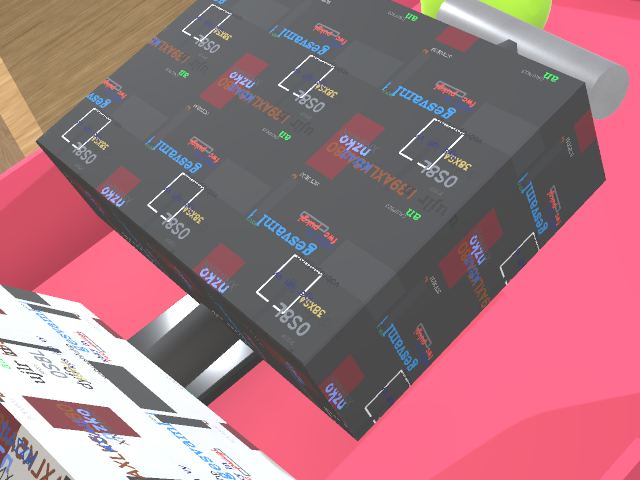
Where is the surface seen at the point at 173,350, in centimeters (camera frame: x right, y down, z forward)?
(-6.6, 5.0, 45.7)

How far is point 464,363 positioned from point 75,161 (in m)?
0.205

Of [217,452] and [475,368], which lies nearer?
[217,452]

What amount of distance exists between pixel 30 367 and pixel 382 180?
15.8 centimetres

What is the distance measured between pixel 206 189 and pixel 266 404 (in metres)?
0.112

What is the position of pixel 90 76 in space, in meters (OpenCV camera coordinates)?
(-0.707, -0.504, 3.112)

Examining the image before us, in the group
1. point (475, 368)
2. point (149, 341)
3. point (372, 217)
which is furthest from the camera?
point (149, 341)

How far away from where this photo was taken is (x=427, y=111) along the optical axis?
1.359 ft

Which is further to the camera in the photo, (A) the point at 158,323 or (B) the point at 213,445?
(A) the point at 158,323

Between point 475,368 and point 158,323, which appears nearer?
point 475,368

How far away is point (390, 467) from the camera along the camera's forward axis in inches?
16.87

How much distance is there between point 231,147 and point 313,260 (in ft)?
0.270

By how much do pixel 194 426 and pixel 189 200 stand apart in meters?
0.128

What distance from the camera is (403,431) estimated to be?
0.441m

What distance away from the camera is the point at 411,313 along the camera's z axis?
15.32 inches

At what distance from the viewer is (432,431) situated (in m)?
0.437

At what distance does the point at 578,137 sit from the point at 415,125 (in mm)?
66

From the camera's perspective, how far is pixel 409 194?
0.391m

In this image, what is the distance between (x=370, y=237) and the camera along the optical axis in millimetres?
385

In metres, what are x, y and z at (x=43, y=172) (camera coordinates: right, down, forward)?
(-0.161, -0.039, 0.588)

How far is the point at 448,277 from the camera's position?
0.394 metres

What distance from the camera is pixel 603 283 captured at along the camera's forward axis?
18.66 inches

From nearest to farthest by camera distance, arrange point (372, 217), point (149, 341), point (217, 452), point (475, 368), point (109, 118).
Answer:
point (217, 452) < point (372, 217) < point (475, 368) < point (109, 118) < point (149, 341)
